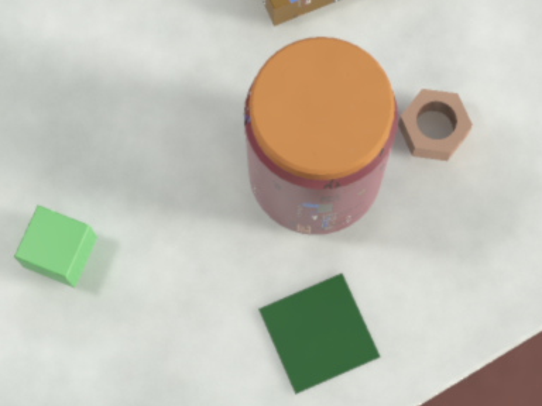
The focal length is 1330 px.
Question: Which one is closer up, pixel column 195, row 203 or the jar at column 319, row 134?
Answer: The jar at column 319, row 134.

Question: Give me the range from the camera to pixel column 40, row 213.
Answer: 79.3 centimeters.

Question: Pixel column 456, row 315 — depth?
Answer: 81.3 centimeters.

